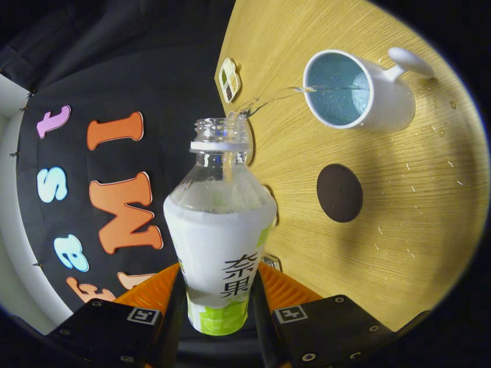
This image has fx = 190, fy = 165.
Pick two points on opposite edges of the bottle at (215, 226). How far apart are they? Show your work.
True size ≈ 5.5 cm
Edges: (171, 237), (275, 212)
Size in the image = √((275 − 171)² + (237 − 212)²) = 107 px
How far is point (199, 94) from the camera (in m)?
0.79
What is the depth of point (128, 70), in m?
0.77
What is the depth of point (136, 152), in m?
0.75
